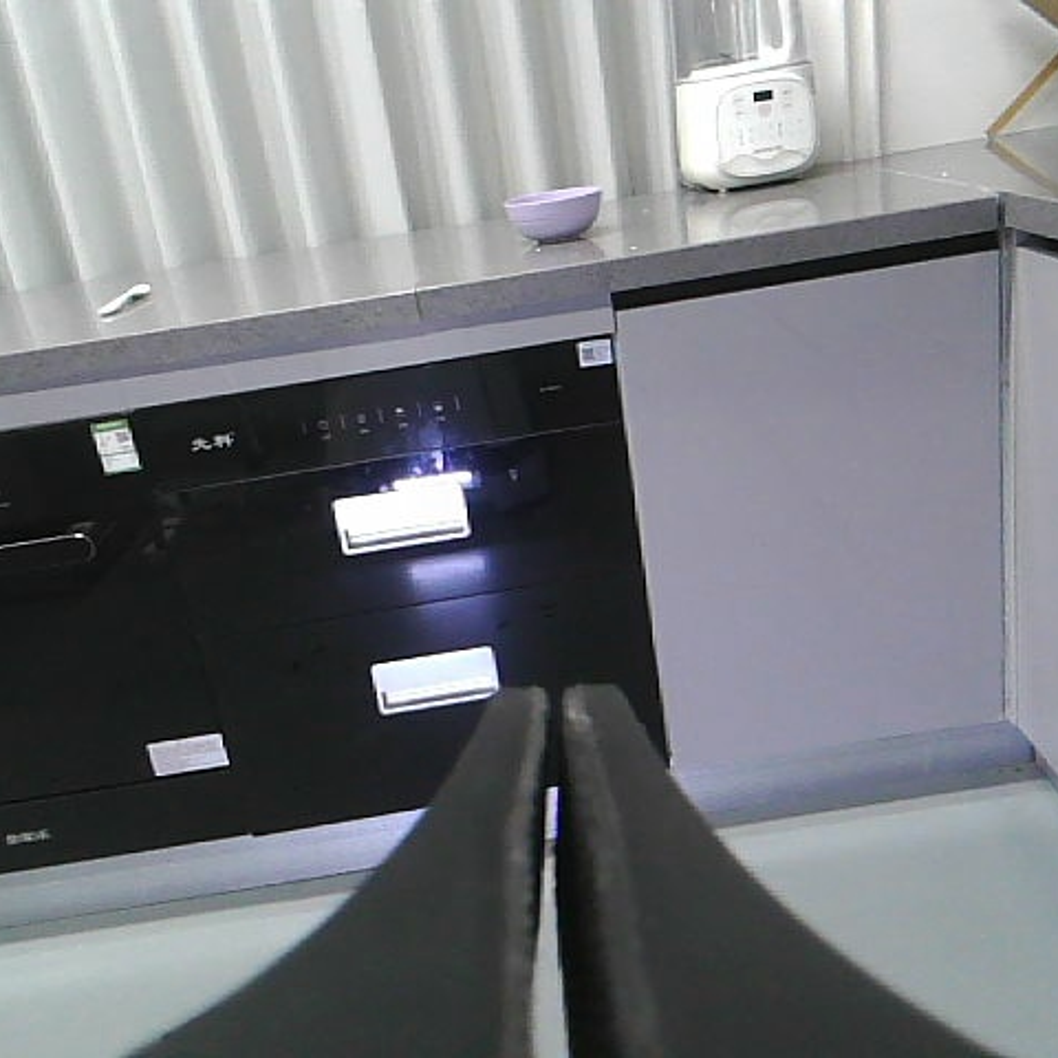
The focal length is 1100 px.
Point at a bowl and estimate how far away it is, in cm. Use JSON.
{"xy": [554, 214], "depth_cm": 143.4}
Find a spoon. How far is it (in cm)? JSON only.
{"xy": [124, 298], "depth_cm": 153.7}
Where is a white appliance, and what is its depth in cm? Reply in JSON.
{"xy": [746, 100], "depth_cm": 163.3}
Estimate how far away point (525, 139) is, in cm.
184.8
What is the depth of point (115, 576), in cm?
140.6
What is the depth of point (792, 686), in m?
1.52
